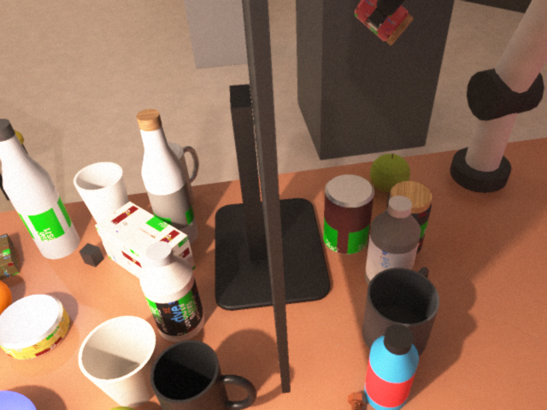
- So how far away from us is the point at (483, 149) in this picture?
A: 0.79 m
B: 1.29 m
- A
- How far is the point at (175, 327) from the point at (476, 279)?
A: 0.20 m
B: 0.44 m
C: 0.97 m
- B
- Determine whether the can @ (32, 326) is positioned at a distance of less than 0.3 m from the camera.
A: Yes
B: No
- B
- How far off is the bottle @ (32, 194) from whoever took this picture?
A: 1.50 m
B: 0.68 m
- B
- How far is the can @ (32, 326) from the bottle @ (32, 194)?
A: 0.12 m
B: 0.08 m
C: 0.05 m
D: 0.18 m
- D
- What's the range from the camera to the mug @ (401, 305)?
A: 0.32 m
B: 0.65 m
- B
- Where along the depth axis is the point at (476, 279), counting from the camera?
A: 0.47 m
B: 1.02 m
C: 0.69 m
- C
